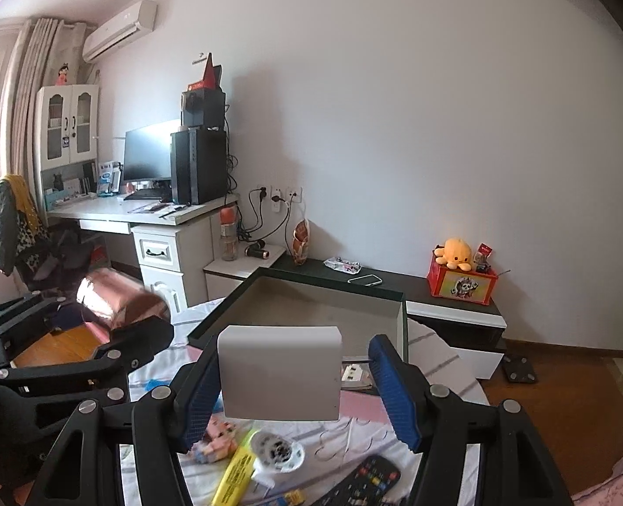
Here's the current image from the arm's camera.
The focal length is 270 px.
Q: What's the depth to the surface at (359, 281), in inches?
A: 49.6
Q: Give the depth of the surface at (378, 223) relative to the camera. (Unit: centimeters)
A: 135.0
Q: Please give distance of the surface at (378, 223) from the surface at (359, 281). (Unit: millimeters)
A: 321
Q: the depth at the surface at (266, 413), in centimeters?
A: 9.4
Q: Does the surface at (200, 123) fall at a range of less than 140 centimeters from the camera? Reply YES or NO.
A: YES
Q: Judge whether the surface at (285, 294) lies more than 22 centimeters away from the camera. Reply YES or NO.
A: YES
